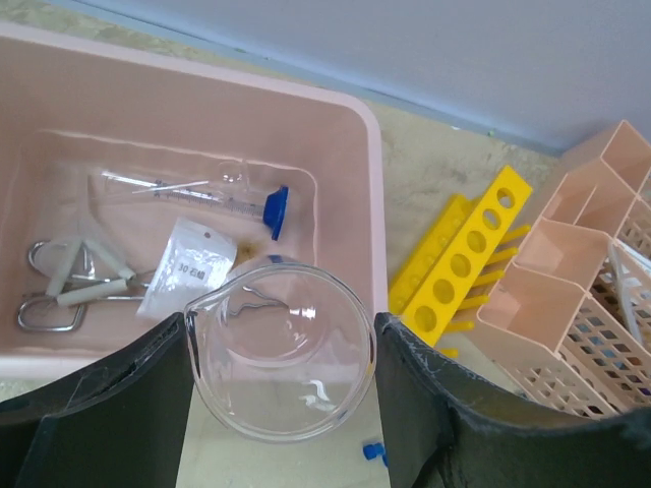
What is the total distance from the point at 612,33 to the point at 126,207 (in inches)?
19.93

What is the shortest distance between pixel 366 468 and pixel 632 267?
0.35 meters

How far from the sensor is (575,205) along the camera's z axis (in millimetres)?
543

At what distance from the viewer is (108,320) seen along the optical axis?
0.36 meters

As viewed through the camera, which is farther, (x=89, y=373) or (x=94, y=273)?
(x=94, y=273)

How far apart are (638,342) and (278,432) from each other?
0.45 meters

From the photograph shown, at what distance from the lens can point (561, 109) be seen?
564 millimetres

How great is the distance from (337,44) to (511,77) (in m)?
0.21

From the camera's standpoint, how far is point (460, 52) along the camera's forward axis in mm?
486

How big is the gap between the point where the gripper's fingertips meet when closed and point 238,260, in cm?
26.7

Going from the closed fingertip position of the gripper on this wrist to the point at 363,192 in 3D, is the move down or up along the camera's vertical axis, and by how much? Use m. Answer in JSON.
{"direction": "up", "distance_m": 0.065}

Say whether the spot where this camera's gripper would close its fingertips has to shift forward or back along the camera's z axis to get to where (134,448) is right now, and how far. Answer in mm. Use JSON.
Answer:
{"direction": "back", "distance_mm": 59}

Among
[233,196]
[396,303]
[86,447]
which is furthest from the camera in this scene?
[396,303]

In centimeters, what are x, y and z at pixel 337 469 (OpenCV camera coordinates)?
(1.1, 20.8, 40.0)

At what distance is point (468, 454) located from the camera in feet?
0.21

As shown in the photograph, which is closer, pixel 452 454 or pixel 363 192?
pixel 452 454

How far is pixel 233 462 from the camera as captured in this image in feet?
1.22

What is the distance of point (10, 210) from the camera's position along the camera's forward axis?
1.099ft

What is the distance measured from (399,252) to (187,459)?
291mm

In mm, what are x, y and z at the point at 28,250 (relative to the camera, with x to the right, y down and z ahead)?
(-249, 6, 355)

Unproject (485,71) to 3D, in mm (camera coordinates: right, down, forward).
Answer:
(185, -199, 512)

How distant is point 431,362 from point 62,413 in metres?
0.07

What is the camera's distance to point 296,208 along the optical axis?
435 mm

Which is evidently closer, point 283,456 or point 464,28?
point 283,456

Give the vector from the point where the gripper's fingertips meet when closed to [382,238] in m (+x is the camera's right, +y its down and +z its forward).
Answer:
(0.054, -0.030, 0.166)

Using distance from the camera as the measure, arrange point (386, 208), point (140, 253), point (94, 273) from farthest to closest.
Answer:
point (386, 208), point (140, 253), point (94, 273)

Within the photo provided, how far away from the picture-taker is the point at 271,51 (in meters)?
0.50
